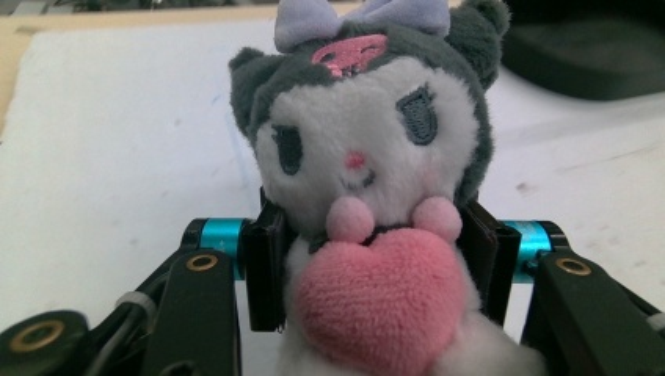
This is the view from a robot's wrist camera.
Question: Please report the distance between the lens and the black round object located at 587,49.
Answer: 368 mm.

